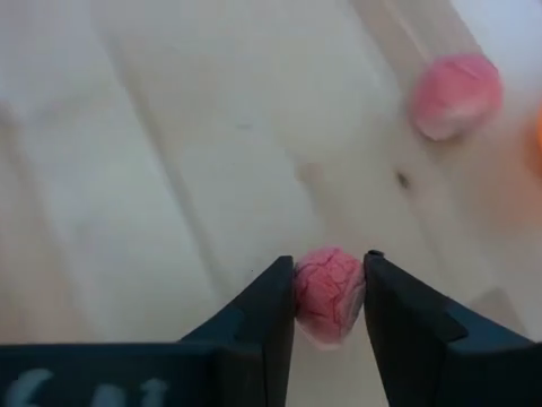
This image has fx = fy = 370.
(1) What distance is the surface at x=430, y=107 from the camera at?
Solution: around 12.1 cm
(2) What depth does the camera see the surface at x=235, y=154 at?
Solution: around 13.6 cm
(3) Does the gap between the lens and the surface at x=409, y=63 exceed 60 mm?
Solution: yes
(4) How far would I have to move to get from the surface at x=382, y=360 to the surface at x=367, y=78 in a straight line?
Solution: around 10.2 cm
